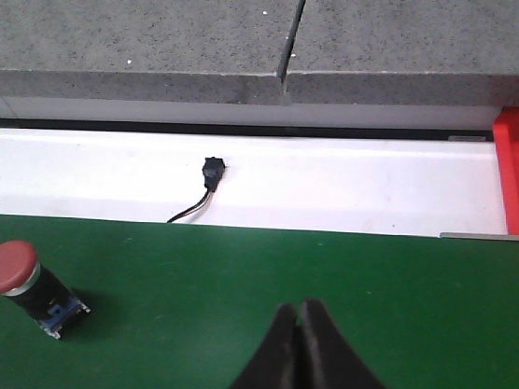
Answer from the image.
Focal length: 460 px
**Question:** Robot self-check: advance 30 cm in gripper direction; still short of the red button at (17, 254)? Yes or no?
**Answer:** no

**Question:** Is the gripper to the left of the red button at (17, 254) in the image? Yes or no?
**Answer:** no

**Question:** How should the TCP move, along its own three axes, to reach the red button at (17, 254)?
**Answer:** left by 17.6 cm, then down by 5.3 cm, then forward by 16.0 cm

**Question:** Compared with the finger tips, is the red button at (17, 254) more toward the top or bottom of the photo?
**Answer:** top

